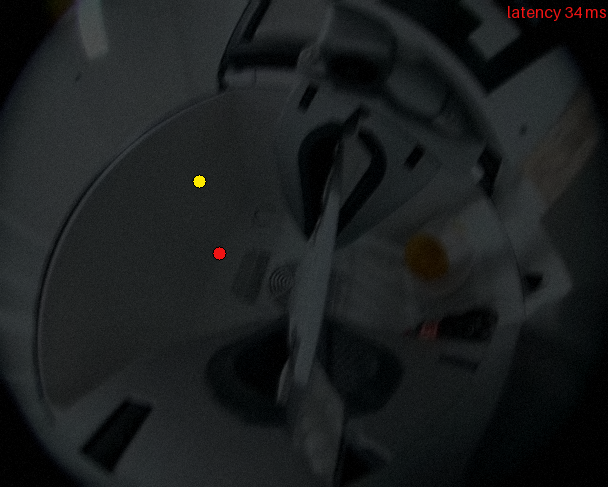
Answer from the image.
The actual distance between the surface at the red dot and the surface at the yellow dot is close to 5in.
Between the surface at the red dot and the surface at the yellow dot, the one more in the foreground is the surface at the yellow dot.
